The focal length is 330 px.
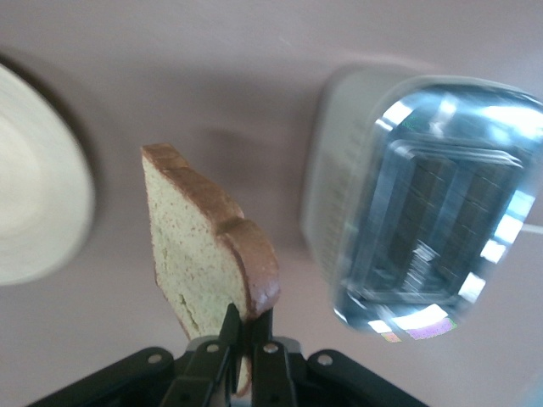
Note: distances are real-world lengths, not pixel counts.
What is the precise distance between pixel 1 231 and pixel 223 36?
38.0 centimetres

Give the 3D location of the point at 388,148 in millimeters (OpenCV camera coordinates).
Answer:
(89, -44, 256)

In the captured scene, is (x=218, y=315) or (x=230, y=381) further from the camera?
(x=218, y=315)

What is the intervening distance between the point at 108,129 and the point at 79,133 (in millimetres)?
35

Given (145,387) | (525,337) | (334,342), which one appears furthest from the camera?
(525,337)

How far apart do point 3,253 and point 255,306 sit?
46.0cm

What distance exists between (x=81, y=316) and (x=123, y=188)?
237mm

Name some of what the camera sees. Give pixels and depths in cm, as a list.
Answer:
- bread [204,255]: 16.0 cm

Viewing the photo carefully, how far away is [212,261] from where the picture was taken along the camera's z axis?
15.3 centimetres

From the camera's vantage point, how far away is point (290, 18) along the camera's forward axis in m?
0.37

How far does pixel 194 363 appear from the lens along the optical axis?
0.11 metres

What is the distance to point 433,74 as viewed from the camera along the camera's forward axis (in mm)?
412

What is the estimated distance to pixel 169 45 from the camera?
363 millimetres

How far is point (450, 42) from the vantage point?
0.40 m

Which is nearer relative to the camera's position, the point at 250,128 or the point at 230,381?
the point at 230,381

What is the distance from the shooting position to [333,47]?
38.4 cm

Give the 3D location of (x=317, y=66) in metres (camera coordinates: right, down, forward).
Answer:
(0.053, -0.166, 0.391)

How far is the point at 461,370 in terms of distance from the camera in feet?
2.29
